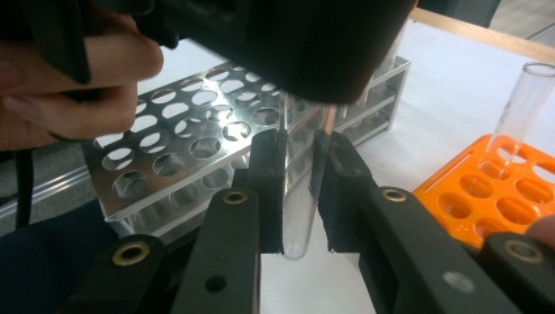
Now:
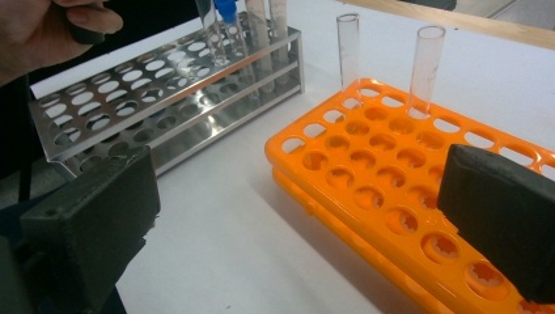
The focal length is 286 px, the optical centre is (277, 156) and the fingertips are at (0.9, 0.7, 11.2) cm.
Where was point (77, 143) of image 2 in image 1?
[145, 196]
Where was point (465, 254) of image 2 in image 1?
out of view
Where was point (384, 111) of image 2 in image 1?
[540, 188]
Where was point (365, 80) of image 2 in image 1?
[500, 137]
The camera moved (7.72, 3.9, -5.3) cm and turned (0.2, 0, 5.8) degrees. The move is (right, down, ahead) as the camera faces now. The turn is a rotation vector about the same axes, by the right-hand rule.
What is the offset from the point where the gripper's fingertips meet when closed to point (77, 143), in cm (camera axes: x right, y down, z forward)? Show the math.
Same point in image 1: (145, 196)
Lens distortion: small
With the camera's turn undone = (145, 196) rotated by (-0.2, 0, -5.8) degrees = (150, 210)
Parallax in x = 150 - 77 = 73 px
Pixels from centre = 150 - 277 = -127 px
Depth = (focal length × move right - pixels from centre × move ahead) / parallax = (286 × 7.72 - (-127) × (-5.3)) / 73 = (2207.92 - 673.1) / 73 = 1534.82 / 73 = 21.0 cm
Right of the camera = (x - centre x) × depth / focal length = (77 - 277) × 21.0 / 286 = -14.7 cm
Down from the camera = (y - centre y) × depth / focal length = (143 - 156) × 21.0 / 286 = -1.0 cm
Offset = (right, down, depth) - fingertips = (-14.7, -1.0, 21.0) - (0.9, 0.7, 11.2) = (-15.6, -1.7, 9.8) cm
Would closing now pinch that exact spot? no
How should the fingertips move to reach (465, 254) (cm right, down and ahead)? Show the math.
Same point in image 1: out of view, so can't triangulate
Depth by eye ≈ 14.1 cm
Right of the camera = (x - centre x) × depth / focal length = (465 - 277) × 14.1 / 286 = 9.3 cm
Down from the camera = (y - centre y) × depth / focal length = (254 - 156) × 14.1 / 286 = 4.8 cm
Offset = (right, down, depth) - fingertips = (9.3, 4.8, 14.1) - (0.9, 0.7, 11.2) = (8.4, 4.1, 2.9) cm
Would closing now pinch that exact spot? no
